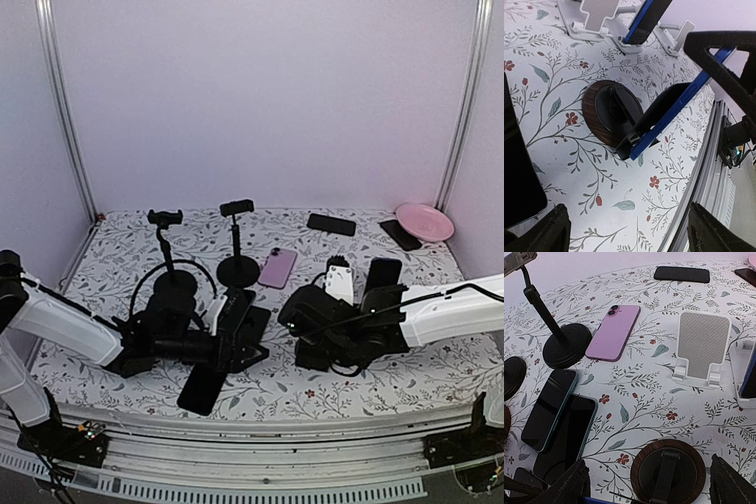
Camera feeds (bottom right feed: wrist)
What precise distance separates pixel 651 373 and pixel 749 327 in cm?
21.4

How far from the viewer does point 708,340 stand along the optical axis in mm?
201

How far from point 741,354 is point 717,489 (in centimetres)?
24.0

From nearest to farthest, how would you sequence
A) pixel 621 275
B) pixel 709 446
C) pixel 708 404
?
pixel 709 446
pixel 708 404
pixel 621 275

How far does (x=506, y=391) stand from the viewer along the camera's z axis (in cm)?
31.9

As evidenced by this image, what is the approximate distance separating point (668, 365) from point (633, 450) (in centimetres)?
14.0

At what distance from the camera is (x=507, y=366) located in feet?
1.163

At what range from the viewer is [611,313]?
1.192ft

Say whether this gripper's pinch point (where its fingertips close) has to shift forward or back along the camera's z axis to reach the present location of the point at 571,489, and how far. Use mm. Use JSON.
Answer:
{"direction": "back", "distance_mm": 22}

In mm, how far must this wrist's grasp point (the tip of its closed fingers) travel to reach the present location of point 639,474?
124

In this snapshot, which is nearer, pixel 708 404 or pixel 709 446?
pixel 709 446

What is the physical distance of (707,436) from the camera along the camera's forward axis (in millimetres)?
210

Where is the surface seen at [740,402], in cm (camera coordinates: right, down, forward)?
(15.1, 3.5, 21.2)

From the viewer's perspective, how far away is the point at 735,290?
34.3 cm

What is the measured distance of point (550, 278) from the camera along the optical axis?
502 millimetres

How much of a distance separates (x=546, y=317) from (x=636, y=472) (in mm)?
281

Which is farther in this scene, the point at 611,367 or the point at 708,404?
the point at 611,367

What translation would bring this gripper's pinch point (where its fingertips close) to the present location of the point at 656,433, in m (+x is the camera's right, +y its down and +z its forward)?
(0.023, 0.022, 0.137)

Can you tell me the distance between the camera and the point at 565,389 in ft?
0.918

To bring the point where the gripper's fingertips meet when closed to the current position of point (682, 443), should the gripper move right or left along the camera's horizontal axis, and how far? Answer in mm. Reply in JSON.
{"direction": "right", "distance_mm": 55}

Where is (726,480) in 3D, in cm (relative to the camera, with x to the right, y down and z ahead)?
(4.5, 5.0, 6.7)

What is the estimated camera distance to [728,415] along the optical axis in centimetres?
21.6

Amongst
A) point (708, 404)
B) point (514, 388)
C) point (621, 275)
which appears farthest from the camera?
point (621, 275)

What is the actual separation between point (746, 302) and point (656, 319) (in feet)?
0.701

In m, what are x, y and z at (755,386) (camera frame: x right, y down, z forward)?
(0.155, 0.011, 0.183)

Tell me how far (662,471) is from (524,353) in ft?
1.303
